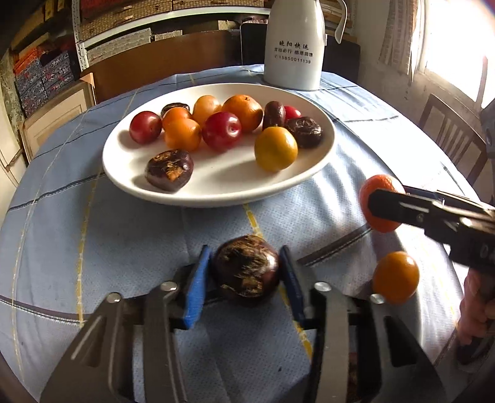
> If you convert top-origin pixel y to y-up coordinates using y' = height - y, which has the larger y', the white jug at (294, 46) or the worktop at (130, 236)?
the white jug
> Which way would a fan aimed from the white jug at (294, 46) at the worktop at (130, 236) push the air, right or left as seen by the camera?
left
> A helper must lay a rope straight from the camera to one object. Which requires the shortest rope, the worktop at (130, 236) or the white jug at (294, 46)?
the worktop
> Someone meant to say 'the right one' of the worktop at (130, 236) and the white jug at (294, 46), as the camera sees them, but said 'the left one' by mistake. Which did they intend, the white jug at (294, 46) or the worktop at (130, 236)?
the white jug
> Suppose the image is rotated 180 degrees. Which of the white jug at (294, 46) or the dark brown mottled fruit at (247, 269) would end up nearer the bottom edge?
the white jug
